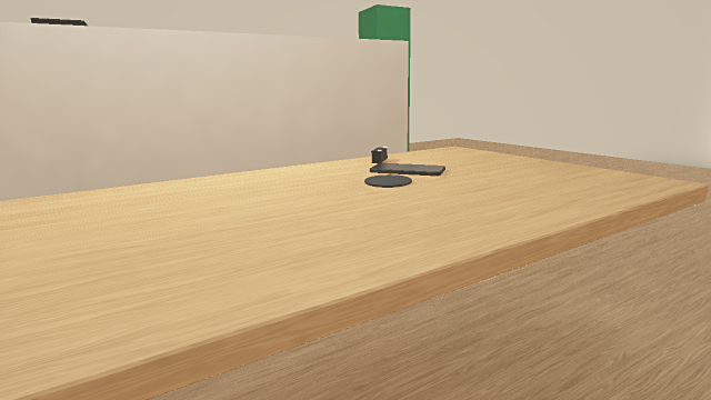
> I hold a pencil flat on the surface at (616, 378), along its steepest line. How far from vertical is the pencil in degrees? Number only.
90
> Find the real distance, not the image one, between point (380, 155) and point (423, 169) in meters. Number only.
0.145
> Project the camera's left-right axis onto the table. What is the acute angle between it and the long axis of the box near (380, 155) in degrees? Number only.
72
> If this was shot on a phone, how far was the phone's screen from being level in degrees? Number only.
74
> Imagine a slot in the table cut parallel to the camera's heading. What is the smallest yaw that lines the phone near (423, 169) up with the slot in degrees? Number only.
68
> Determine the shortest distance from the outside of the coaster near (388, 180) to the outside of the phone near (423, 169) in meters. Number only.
0.024
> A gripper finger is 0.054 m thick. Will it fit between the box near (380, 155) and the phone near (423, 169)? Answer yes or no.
no
